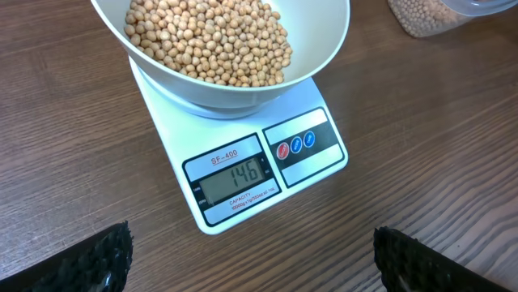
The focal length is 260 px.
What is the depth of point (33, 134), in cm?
20.4
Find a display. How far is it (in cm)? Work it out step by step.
Pixel: (231, 181)
Endpoints: (205, 193), (259, 166)
Size in pixels = sqrt((259 - 205)**2 + (193 - 166)**2) = 60 px
Real size ~ 5.0 cm
Depth = focal length * real size / size in pixels = 260 * 5.0 / 60 = 21.7 cm
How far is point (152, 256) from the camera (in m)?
0.201
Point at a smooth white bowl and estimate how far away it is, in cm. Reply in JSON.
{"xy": [313, 20], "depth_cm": 21.4}
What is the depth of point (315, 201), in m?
0.247
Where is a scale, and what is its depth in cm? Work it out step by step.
Pixel: (252, 153)
Endpoints: (165, 149), (314, 85)
Size in pixels = sqrt((314 - 165)**2 + (149 - 85)**2) = 162 px
Real size ~ 15.0 cm
Depth = focal length * real size / size in pixels = 260 * 15.0 / 162 = 24.1 cm
